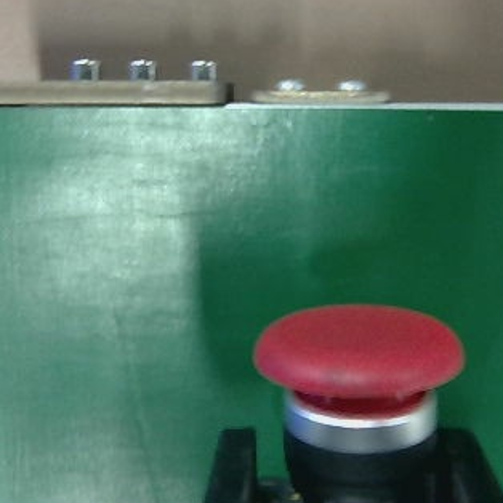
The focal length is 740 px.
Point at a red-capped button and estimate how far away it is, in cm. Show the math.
Position in the image: (332, 353)
Edges: (257, 348), (463, 358)
Apparent size = √((463 - 257)² + (358 - 348)²) = 206 px
Physical size ≈ 3.9 cm
Depth = focal length · physical size / apparent size = 740 · 3.9 / 206 = 14.0 cm
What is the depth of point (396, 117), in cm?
17.6
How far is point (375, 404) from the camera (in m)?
0.135
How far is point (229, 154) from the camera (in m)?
0.178
